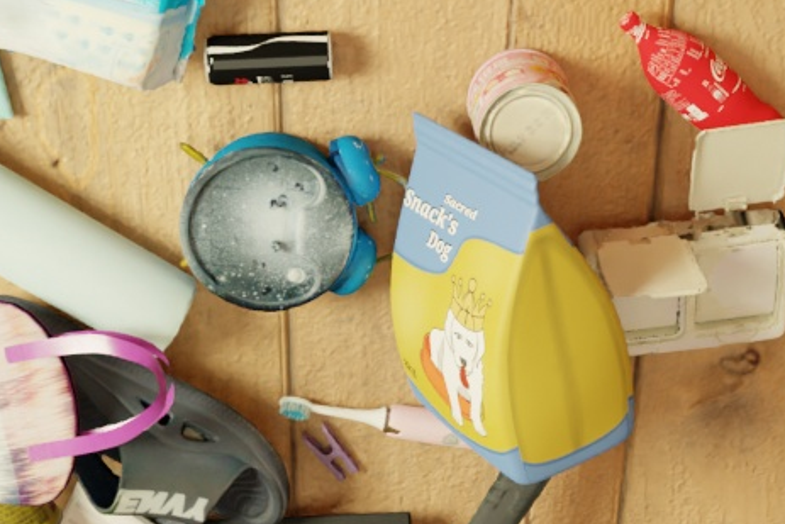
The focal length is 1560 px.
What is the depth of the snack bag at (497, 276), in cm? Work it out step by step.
Endpoints: (413, 116), (586, 461)
Physical size: about 24.8 cm
Size in pixels = sqrt((586 - 413)^2 + (461 - 116)^2) = 386 px
Distance = focal length * physical size / size in pixels = 1560 * 24.8 / 386 = 100.2 cm
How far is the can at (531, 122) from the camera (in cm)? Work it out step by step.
Endpoints: (538, 50), (538, 179)
Physical size: about 8.2 cm
Size in pixels = 179 - 50 = 129 px
Distance = focal length * physical size / size in pixels = 1560 * 8.2 / 129 = 99.2 cm
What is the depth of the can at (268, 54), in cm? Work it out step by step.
Endpoints: (204, 60), (332, 55)
Physical size: about 8.2 cm
Size in pixels = sqrt((332 - 204)^2 + (60 - 55)^2) = 128 px
Distance = focal length * physical size / size in pixels = 1560 * 8.2 / 128 = 99.9 cm
